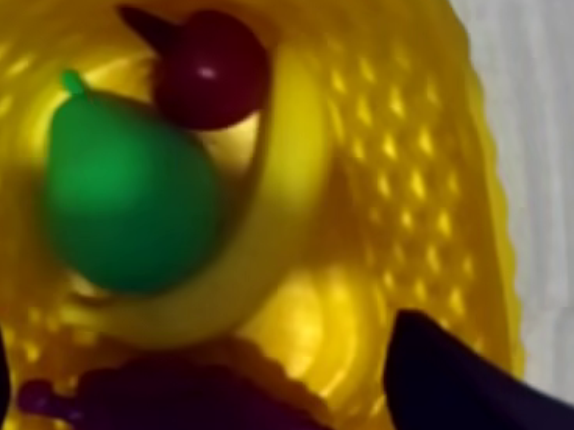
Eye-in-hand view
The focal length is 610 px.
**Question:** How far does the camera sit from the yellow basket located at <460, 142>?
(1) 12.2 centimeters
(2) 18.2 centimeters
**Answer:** 2

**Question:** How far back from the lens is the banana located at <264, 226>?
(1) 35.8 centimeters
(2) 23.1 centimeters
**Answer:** 2

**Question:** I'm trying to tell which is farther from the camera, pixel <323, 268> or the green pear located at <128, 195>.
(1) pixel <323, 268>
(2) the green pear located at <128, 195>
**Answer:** 1

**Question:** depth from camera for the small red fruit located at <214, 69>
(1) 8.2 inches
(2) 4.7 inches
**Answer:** 1

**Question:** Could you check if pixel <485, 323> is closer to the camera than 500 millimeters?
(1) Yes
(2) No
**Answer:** 1

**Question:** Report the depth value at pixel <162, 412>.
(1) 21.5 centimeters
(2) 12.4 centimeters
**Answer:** 1

